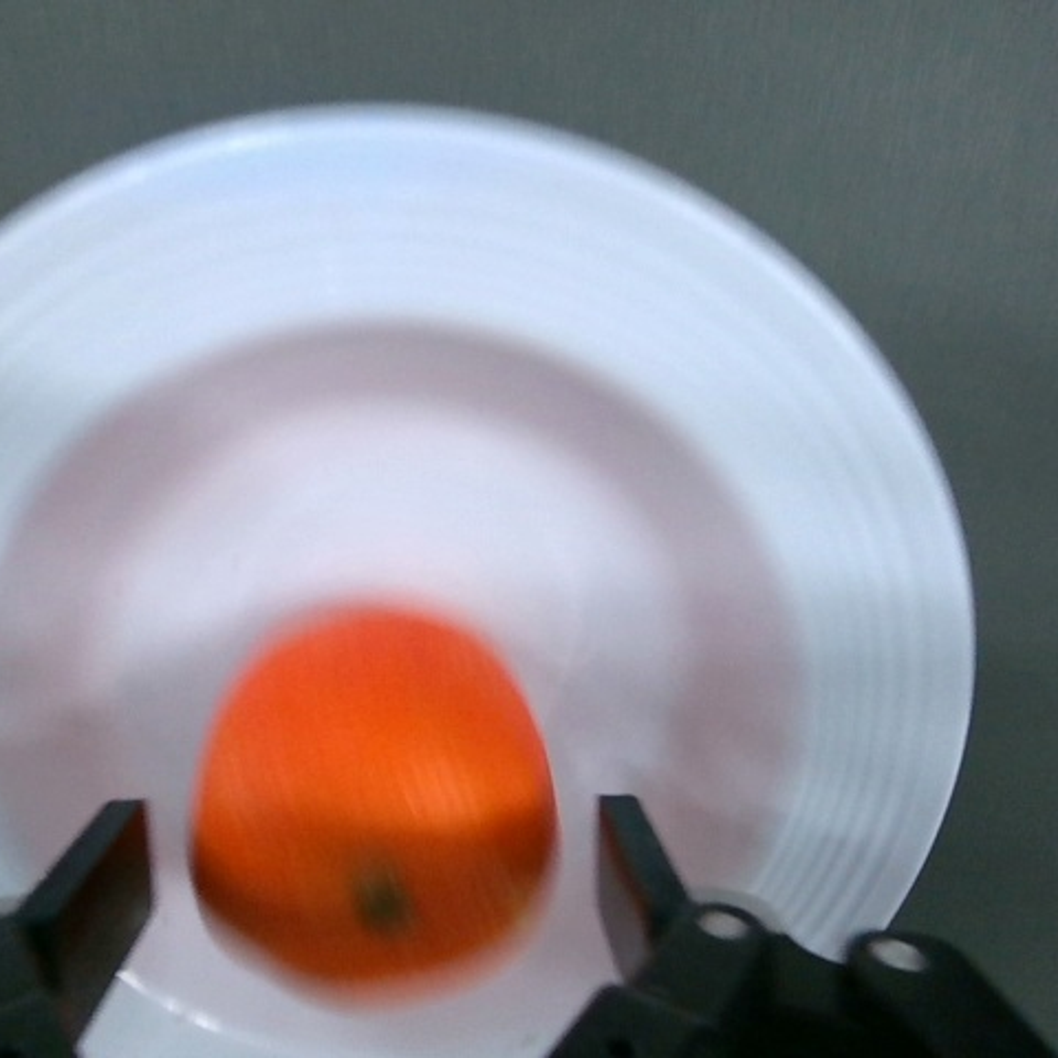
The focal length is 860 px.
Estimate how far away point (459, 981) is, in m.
0.150
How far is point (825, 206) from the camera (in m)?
0.163
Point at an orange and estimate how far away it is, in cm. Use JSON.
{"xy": [373, 796], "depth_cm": 13.6}
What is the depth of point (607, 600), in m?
0.180
